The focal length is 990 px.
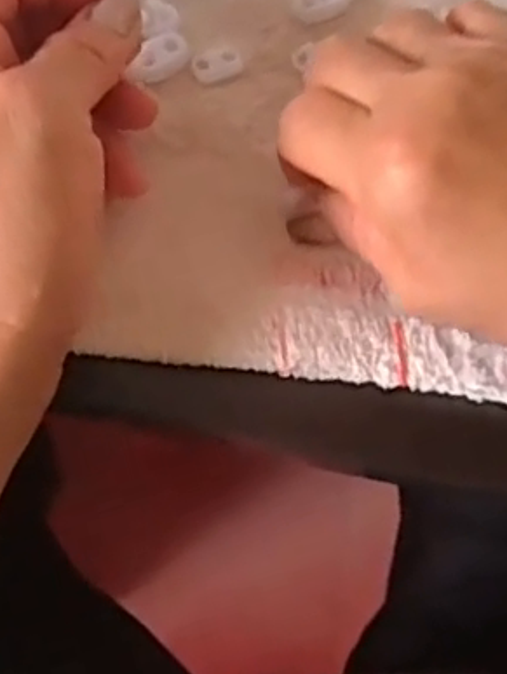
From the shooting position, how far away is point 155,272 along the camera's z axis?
1.028 ft

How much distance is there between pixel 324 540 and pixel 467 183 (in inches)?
28.52

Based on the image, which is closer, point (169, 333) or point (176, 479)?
point (169, 333)

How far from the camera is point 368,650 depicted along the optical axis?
59.4 cm

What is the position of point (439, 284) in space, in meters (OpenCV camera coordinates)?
(0.049, -0.014, 0.263)

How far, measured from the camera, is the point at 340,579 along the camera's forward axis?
938mm

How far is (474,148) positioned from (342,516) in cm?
71.7

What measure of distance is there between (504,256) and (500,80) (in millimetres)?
47

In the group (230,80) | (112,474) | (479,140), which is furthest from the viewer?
(112,474)

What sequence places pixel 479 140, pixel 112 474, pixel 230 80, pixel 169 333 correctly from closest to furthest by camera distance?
1. pixel 479 140
2. pixel 169 333
3. pixel 230 80
4. pixel 112 474

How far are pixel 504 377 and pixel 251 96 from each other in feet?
0.42

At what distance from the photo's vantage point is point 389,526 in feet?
3.06

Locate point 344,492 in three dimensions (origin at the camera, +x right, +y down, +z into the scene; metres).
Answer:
(0.082, 0.140, 0.937)

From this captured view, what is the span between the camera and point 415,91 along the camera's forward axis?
0.835 ft

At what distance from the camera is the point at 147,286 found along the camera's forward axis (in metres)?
0.31

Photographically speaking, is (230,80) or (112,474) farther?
(112,474)

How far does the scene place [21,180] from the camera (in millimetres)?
247

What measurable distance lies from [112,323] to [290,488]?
2.127 feet

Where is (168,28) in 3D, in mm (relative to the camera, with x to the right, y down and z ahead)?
(-31, -112, 347)

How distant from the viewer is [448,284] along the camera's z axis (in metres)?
0.26

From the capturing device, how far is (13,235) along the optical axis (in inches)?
9.82

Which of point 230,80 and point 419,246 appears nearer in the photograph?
point 419,246

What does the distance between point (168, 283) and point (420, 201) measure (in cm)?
9.6
